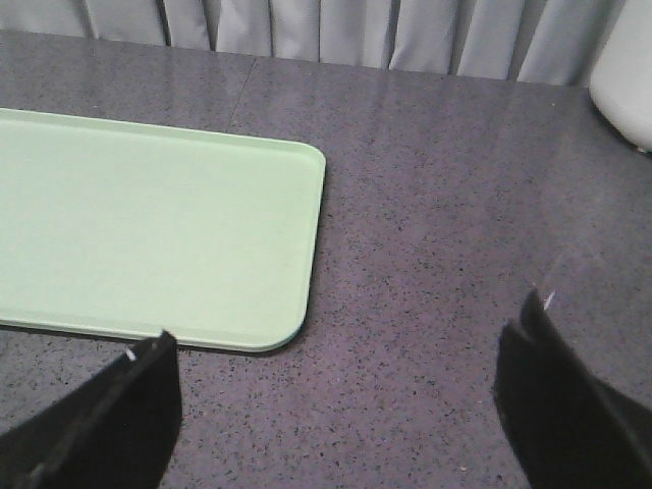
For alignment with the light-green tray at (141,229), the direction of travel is left.
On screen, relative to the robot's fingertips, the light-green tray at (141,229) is higher.
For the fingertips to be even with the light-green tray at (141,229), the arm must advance 11.6 in.
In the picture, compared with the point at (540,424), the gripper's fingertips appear higher.
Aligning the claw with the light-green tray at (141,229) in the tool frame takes 6.2 in to the left and 2.9 in down.
